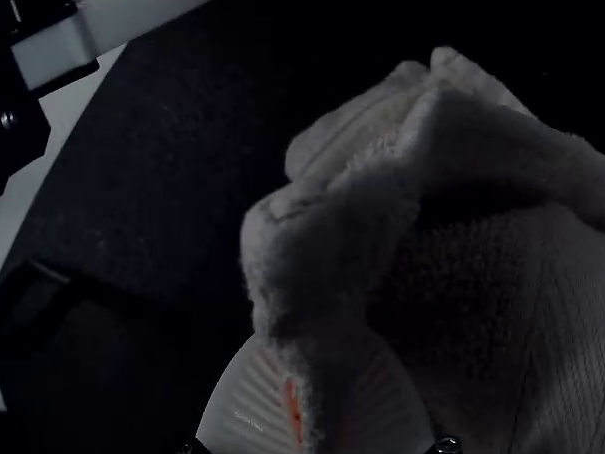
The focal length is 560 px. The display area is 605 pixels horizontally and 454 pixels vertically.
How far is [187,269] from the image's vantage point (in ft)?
0.986

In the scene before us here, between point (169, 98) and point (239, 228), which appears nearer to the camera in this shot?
point (239, 228)

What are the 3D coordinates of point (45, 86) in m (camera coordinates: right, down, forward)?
(-0.071, -0.039, 0.133)

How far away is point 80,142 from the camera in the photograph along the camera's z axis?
414 millimetres

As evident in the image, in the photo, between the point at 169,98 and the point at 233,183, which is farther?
the point at 169,98

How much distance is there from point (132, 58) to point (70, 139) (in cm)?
9.0

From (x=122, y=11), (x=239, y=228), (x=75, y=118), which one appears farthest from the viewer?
(x=75, y=118)

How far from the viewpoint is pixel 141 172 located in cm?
35.0

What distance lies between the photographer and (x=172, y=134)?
341 mm

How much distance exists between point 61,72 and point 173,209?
0.193m

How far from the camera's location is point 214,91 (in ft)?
1.080

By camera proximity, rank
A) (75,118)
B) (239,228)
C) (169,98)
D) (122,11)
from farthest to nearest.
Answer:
(75,118) → (169,98) → (239,228) → (122,11)

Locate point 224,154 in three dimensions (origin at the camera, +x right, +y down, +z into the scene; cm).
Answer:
(-4.4, -4.1, 30.7)

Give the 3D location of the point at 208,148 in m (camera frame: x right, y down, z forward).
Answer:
(-0.055, -0.046, 0.317)

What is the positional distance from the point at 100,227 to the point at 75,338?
81 mm

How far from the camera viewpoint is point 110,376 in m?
0.318

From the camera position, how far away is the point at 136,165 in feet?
1.167

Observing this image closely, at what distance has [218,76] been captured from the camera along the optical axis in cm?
33.1

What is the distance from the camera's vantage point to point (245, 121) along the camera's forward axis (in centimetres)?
30.5

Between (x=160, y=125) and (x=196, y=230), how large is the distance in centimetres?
9.1

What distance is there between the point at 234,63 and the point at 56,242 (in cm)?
20.2

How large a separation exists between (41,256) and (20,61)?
32.3cm
